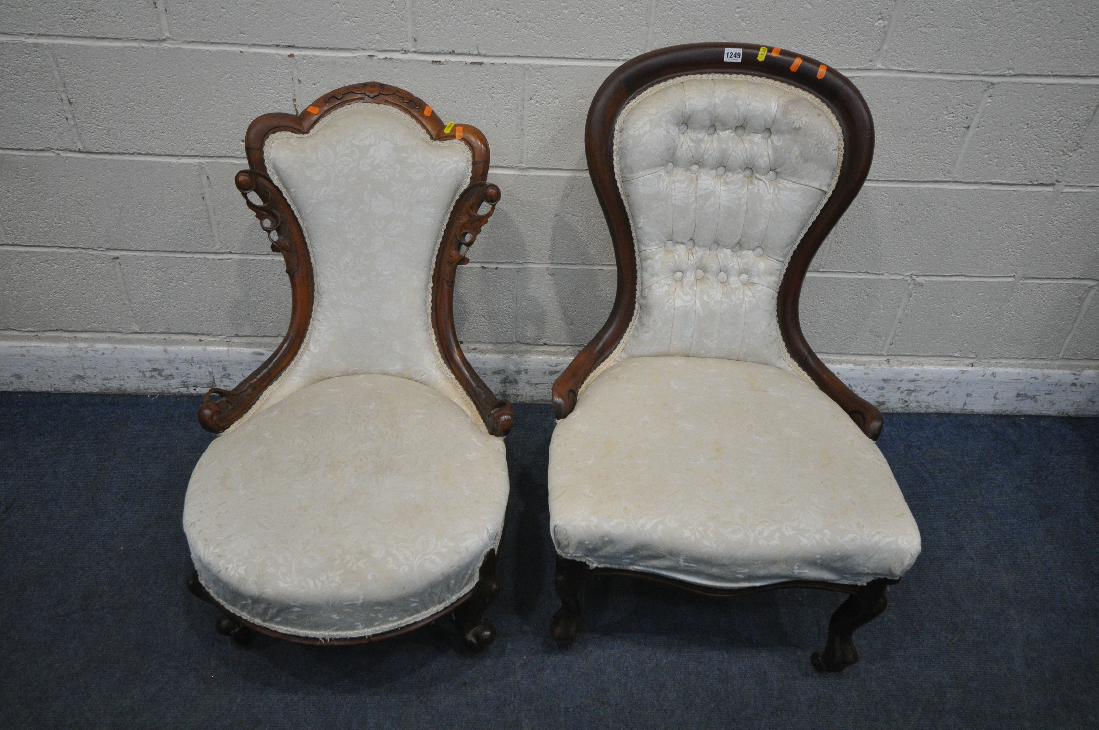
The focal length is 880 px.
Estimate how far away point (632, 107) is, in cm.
131.9
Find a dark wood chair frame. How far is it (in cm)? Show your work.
Pixel: (788, 289)
Endpoints: (722, 43), (731, 593)
Size in pixels = √((731 - 722)² + (593 - 43)²) = 550 px
Real size ≈ 82.1 cm
Distance from the camera = focal length · real size / size in pixels = 880 · 82.1 / 550 = 131.4 cm
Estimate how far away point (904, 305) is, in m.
1.766
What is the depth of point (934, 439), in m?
1.822
